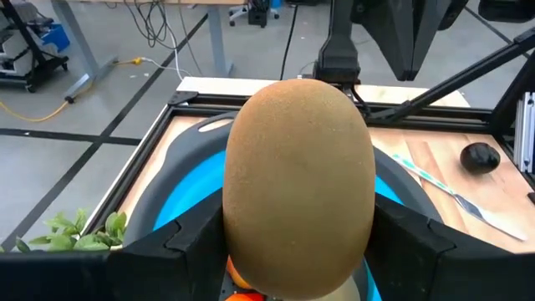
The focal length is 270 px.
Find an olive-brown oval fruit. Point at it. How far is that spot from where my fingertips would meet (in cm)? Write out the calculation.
Where the fingertips would meet: pixel (294, 200), depth ≈ 11.0 cm
Olive-brown oval fruit: pixel (298, 186), depth ≈ 7.0 cm
Forward = object depth - fingertip depth = 7.0 - 11.0 = -4.0 cm
Right of the fingertips ≈ -0.3 cm
Down from the fingertips ≈ -1.1 cm
Distance = √(forward² + right² + down²) = √((-4.0)² + (-0.3)² + (-1.1)²) = 4.2 cm
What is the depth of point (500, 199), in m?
0.464
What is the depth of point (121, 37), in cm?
309.7
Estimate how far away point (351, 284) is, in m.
0.174
